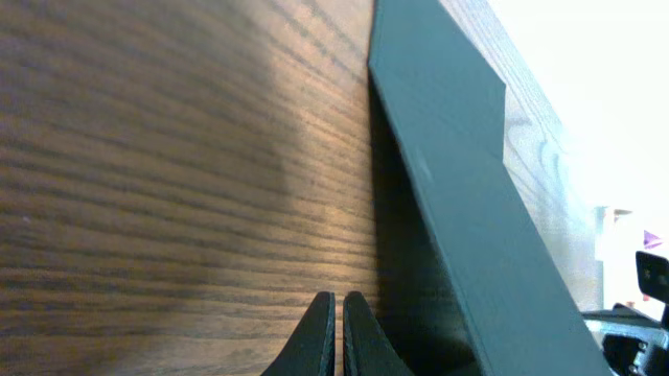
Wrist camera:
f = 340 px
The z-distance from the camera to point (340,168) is 6.1 inches.
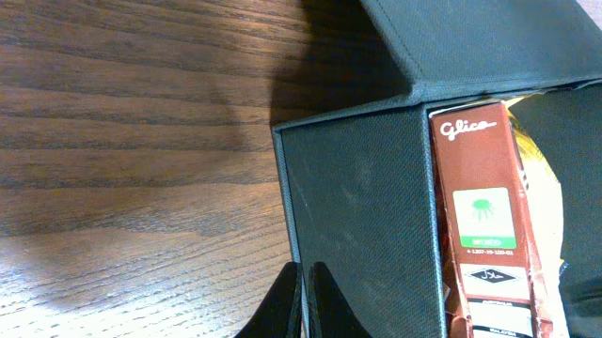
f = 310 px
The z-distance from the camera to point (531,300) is 3.6 inches.
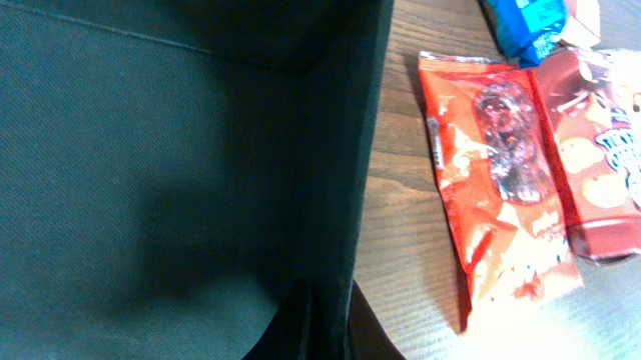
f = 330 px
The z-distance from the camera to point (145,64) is 5.4 inches.
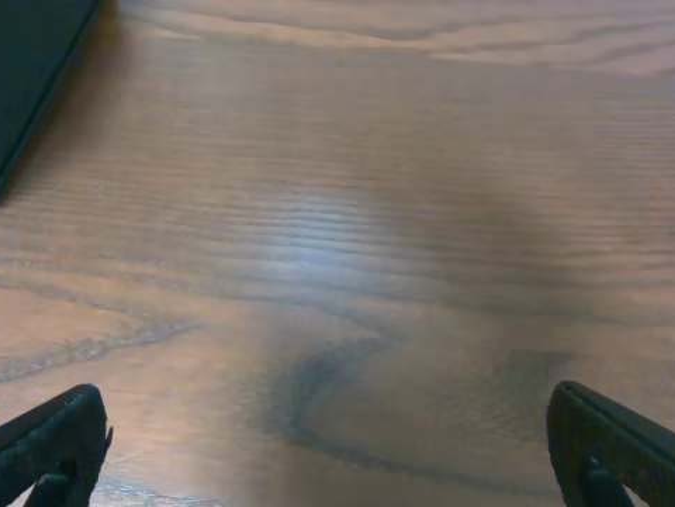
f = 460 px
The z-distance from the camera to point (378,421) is 7.0 inches.
